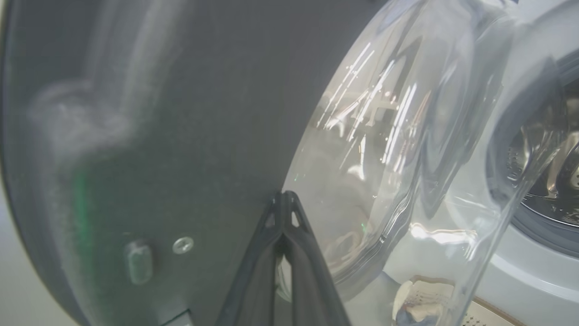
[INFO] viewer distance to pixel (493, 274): 42 cm.
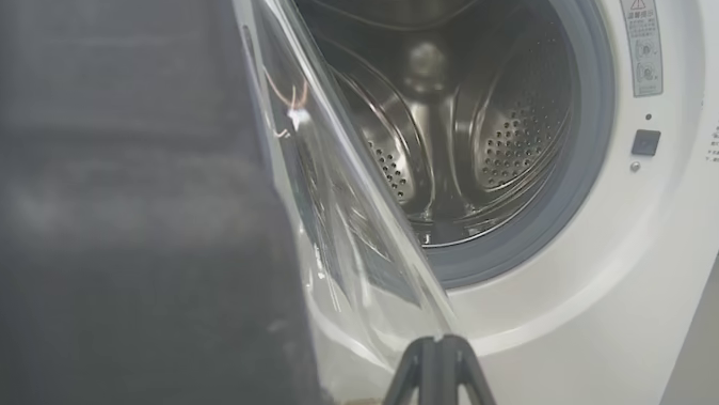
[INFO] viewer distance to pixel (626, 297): 48 cm.
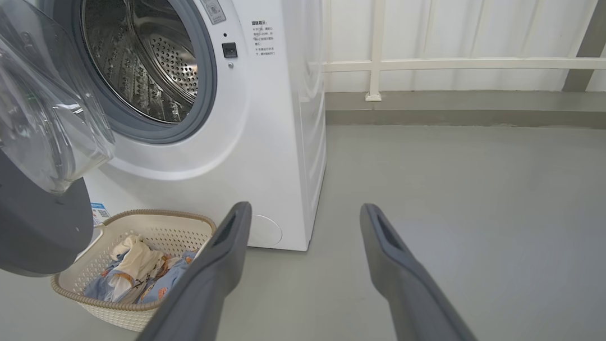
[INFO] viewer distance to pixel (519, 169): 83 cm.
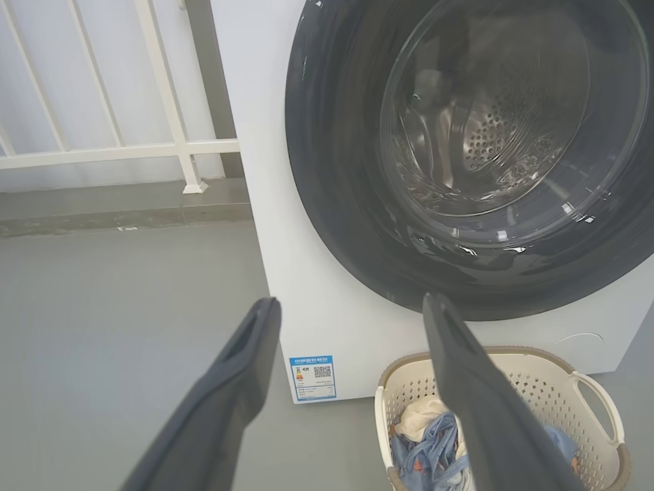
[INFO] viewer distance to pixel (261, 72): 36 cm.
